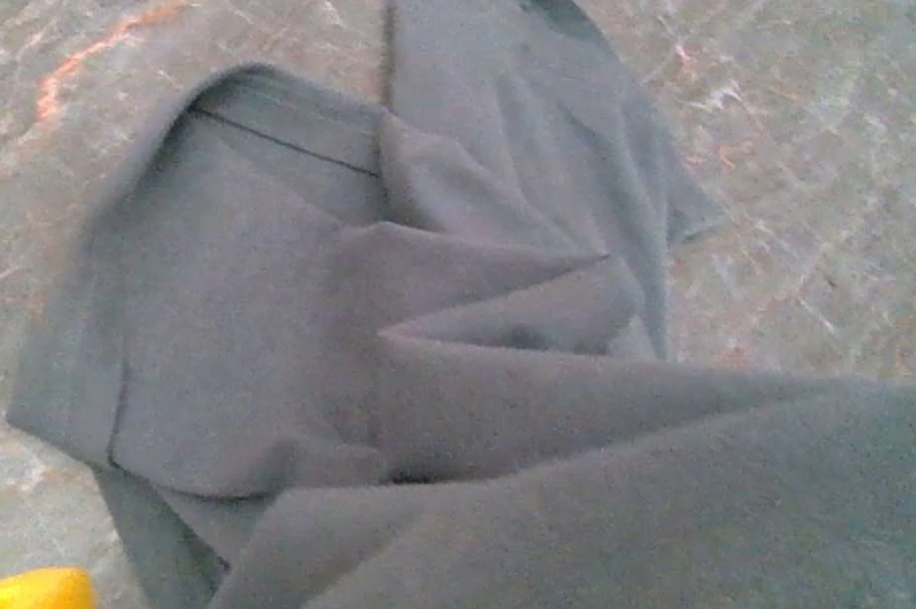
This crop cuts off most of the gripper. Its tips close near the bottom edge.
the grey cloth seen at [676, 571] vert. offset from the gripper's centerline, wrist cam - Up by 0.6 cm
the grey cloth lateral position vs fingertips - Right by 3.3 cm
